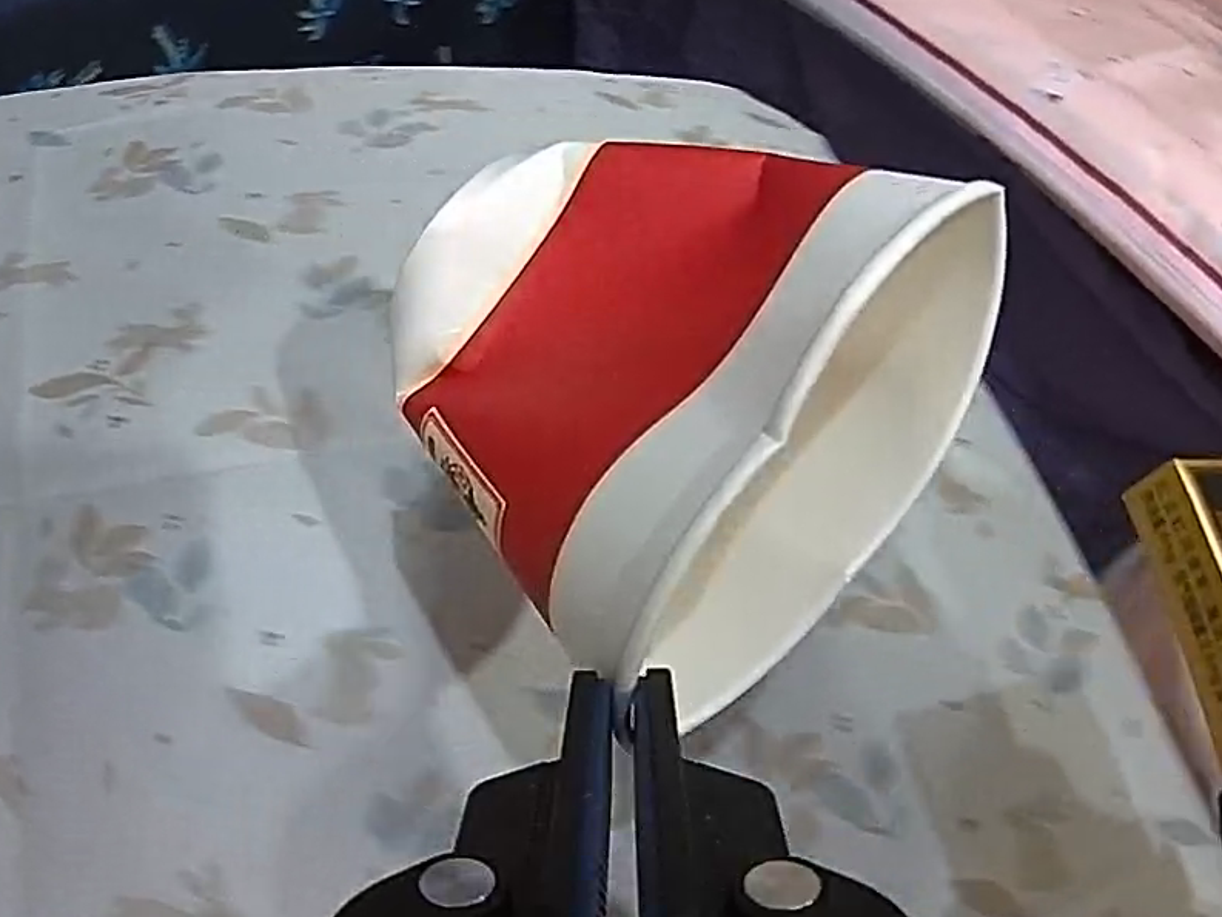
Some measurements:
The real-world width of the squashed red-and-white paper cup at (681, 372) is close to 8.5 cm.
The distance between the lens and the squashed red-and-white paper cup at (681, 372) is 12.0 cm.
